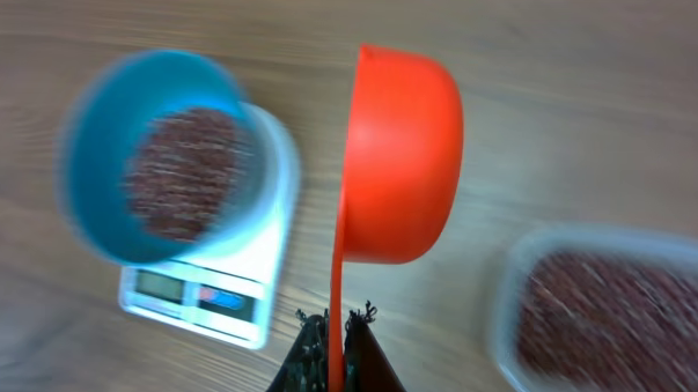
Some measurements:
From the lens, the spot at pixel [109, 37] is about 0.44 metres away.
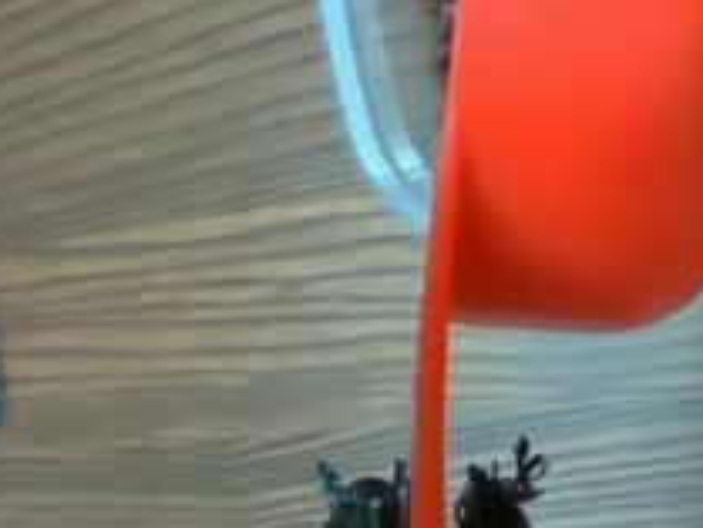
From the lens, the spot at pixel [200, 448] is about 0.37 metres away.
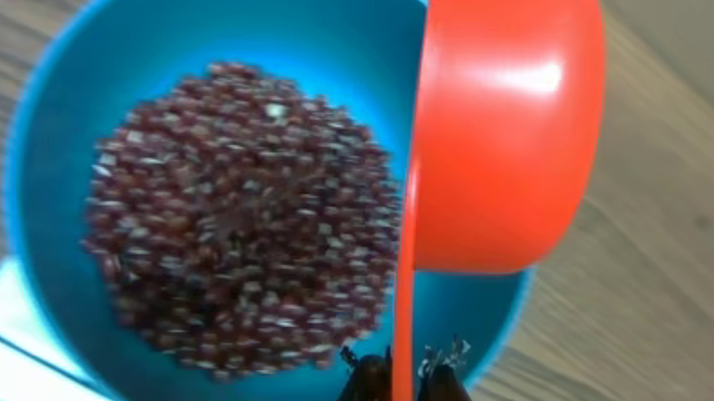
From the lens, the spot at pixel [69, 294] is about 0.18 metres away.
